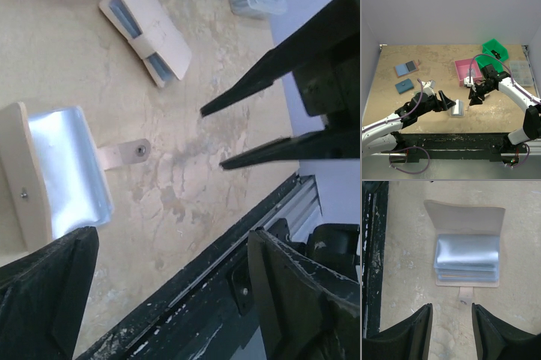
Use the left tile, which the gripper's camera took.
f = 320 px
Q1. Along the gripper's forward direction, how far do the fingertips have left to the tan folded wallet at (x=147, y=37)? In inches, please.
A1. 9.4 inches.

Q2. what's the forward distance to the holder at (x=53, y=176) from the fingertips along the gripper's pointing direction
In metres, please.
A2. 0.079 metres.

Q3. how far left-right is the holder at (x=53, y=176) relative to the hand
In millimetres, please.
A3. Left: 91 millimetres.

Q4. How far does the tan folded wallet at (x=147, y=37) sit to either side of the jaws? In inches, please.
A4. Left: 1.3 inches.

